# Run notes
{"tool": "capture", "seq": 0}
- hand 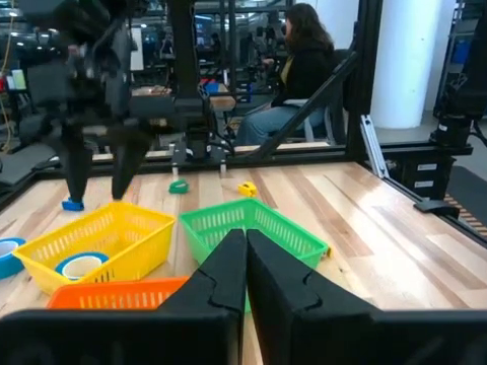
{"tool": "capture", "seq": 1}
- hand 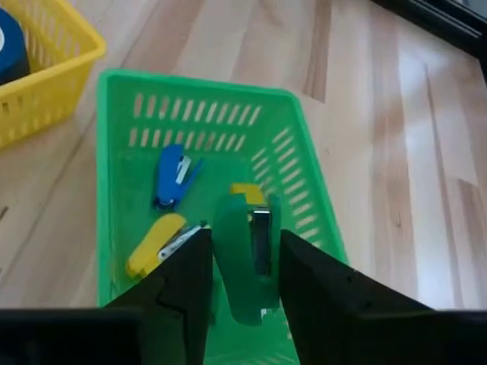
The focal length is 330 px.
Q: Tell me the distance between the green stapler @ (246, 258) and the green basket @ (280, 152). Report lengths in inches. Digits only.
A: 4.5
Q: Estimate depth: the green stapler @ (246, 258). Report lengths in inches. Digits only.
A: 3.8
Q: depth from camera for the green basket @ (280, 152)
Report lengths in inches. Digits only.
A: 7.9
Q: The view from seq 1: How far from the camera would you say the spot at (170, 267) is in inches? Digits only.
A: 2.9
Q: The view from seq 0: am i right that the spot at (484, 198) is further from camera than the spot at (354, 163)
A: yes
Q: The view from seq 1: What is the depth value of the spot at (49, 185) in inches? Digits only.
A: 6.8
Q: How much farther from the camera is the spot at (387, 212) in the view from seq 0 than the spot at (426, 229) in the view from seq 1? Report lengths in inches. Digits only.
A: 10.3
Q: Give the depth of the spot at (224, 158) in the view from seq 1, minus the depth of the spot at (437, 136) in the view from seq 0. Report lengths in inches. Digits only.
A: -24.3
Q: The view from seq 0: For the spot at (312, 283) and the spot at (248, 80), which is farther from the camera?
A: spot at (248, 80)
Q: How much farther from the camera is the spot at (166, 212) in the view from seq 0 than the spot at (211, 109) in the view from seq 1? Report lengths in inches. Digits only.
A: 14.0
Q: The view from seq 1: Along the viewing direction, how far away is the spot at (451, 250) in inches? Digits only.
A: 11.1
